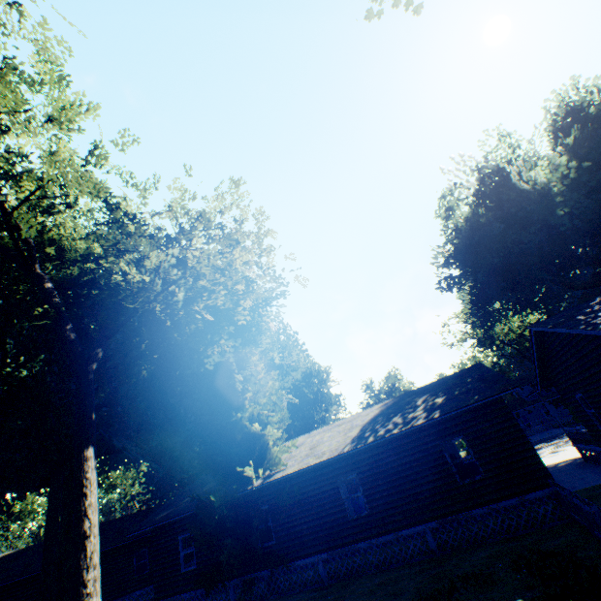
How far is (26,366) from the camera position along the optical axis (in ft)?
40.8

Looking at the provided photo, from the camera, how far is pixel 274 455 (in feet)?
53.3

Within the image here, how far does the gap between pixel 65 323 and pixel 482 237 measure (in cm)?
3101

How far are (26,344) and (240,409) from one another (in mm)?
10304

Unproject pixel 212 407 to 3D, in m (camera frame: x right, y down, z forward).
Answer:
(-4.92, 6.02, 17.37)

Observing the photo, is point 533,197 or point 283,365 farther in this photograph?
point 283,365

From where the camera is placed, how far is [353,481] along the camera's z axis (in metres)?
21.0

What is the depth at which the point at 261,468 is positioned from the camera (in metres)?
16.5

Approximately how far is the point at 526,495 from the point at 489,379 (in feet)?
14.7

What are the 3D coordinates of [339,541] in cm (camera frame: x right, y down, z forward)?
(173, 1062, 1362)

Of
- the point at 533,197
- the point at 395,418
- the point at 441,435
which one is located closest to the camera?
the point at 441,435

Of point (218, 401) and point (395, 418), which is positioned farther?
point (218, 401)

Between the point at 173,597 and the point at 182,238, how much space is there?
18.5m

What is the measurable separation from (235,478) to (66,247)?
14.5 meters

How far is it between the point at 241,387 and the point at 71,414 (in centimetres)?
784

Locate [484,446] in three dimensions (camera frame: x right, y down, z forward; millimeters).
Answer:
(7431, 5915, 12534)

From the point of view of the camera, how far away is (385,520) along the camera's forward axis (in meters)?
13.2

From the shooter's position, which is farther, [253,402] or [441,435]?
[253,402]

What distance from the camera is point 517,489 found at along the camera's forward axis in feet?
38.2

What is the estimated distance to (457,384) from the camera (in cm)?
1570

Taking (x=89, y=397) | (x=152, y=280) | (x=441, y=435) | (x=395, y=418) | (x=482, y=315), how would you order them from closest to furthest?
(x=89, y=397), (x=152, y=280), (x=441, y=435), (x=395, y=418), (x=482, y=315)

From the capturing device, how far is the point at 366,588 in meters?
11.3

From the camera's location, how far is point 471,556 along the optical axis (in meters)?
10.8
